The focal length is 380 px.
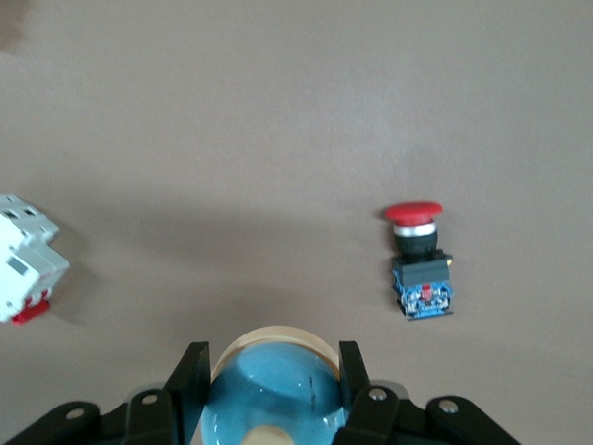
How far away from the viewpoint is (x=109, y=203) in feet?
0.930

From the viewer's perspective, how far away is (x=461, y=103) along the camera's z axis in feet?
0.892

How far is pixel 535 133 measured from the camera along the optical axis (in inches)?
10.78

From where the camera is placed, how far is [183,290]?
0.956ft

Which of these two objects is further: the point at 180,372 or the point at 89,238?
the point at 89,238

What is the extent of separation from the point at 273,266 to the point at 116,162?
13.9 centimetres

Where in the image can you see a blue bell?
(273, 393)

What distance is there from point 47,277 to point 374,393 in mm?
253

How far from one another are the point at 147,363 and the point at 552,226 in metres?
0.326

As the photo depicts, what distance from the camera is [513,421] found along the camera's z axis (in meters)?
0.301

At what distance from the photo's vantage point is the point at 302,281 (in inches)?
11.39

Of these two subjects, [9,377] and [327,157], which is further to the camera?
[9,377]

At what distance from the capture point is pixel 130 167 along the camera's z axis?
280 mm

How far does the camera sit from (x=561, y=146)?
274 millimetres

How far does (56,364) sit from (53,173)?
0.150 metres

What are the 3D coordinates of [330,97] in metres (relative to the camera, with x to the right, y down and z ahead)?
(0.024, -0.090, 0.273)

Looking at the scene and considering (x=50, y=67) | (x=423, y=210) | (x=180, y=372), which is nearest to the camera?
(x=180, y=372)

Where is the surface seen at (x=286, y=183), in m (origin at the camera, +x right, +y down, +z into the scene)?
(-0.007, -0.029, 0.280)
